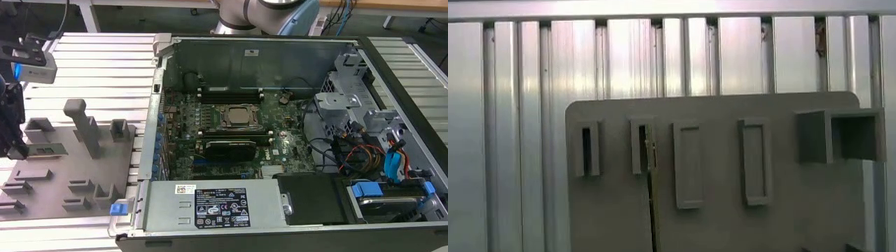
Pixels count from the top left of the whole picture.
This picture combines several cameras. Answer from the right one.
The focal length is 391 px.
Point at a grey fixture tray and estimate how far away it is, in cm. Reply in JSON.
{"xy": [715, 242], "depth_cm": 26.8}
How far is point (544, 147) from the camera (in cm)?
27.8
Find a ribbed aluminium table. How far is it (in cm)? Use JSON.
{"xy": [450, 183], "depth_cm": 27.5}
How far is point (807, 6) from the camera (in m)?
0.281
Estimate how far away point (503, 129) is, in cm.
27.7
